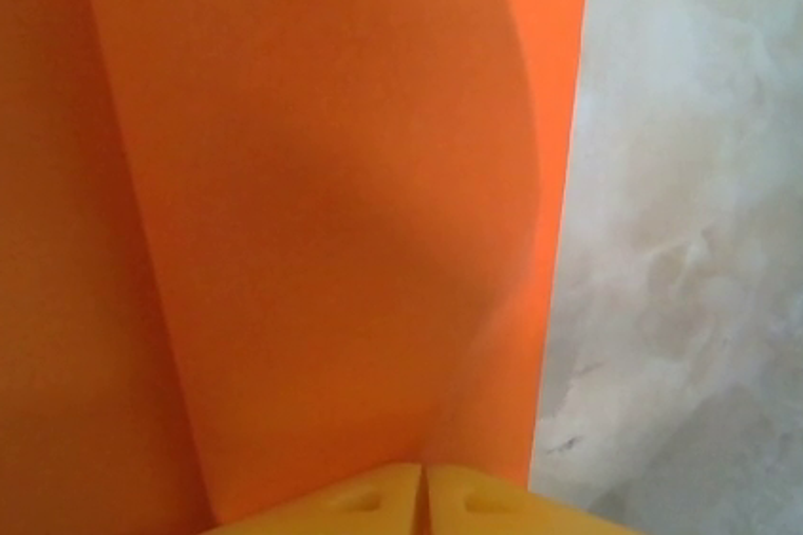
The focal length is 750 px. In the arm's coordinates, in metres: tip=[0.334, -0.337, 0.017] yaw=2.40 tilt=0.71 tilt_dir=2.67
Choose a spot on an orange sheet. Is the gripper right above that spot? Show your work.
Orange sheet: at (316, 145)
Where the gripper would land: (416, 493)
Gap right in the picture ≈ -0.012 m
Gap up in the picture ≈ 0.046 m
Picture right, in the arm's axes = (cos(yaw), sin(yaw)) = (cos(2.40), sin(2.40)) = (-0.737, 0.675)
Picture up, in the arm's axes = (-sin(yaw), cos(yaw)) = (-0.675, -0.737)
Move = gap right × picture right + gap up × picture up = -0.012 × (-0.737, 0.675) + 0.046 × (-0.675, -0.737) = (-0.022, -0.042) m
Goal = tip + move = (0.334, -0.337) + (-0.022, -0.042) = (0.312, -0.379) m
Length of the move = √((-0.022)² + (-0.042)²) = 0.047 m
Lined up (within 0.02 m)? 0.047 ≥ 0.02, so no
